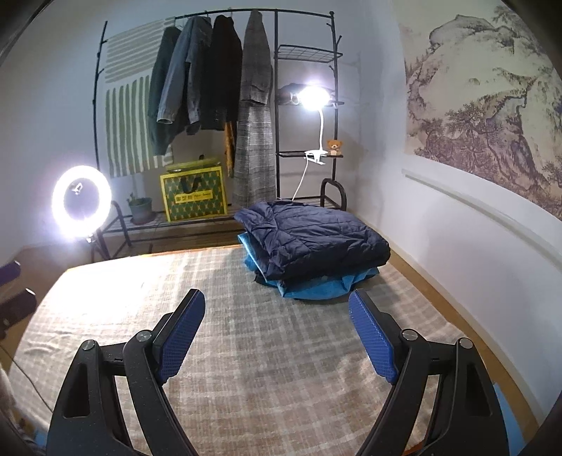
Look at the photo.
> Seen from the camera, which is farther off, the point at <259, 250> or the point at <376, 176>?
The point at <376, 176>
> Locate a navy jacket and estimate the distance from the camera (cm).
<316, 242>, 41.5 cm
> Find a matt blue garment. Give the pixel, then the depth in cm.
<316, 286>, 40.8 cm
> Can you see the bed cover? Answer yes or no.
Yes
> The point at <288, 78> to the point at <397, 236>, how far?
132.6 cm
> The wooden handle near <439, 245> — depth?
I don't see a wooden handle.
